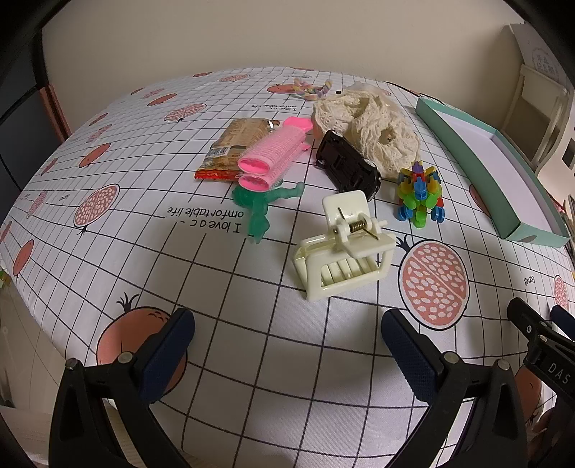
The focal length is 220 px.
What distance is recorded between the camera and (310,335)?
0.358 ft

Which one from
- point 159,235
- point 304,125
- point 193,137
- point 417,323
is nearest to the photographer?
point 417,323

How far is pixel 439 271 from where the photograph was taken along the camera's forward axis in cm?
12.7

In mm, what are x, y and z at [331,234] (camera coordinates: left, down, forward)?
(-20, -6, 99)

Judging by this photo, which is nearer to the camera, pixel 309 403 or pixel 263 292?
pixel 309 403

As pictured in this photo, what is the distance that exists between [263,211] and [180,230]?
0.217 feet

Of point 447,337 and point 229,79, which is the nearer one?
point 447,337

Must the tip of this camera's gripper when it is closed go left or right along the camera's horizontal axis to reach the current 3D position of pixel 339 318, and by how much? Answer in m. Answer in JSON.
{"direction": "right", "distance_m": 0.029}

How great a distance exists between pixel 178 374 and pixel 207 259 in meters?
0.074

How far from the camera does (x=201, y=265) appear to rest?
0.434 ft

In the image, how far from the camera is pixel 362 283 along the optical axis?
0.394 ft

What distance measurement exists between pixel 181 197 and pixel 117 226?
67 mm

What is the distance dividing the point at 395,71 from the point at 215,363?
0.681 meters

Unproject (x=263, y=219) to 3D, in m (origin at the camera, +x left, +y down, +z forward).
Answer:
(0.013, -0.016, 0.128)

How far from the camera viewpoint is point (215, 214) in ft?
0.510

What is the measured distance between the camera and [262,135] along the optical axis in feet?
0.606

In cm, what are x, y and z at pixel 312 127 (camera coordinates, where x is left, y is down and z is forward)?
(-2.3, -10.6, 17.5)

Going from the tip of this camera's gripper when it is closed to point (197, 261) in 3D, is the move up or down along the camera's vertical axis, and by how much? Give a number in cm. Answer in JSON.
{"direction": "up", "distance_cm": 2.6}

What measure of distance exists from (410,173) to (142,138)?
0.343 m

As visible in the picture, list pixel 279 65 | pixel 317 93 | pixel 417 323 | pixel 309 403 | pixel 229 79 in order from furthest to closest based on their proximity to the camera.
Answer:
1. pixel 279 65
2. pixel 229 79
3. pixel 317 93
4. pixel 417 323
5. pixel 309 403

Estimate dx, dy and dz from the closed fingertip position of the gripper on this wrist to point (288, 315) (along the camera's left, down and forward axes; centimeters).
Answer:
(-0.2, 0.2, -1.5)

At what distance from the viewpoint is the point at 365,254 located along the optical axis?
0.270 feet

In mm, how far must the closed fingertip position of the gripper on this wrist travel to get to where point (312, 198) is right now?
81

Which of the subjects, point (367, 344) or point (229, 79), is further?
point (229, 79)

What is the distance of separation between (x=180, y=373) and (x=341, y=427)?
0.089 meters

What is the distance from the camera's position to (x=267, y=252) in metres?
0.137

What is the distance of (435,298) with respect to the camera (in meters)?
0.117
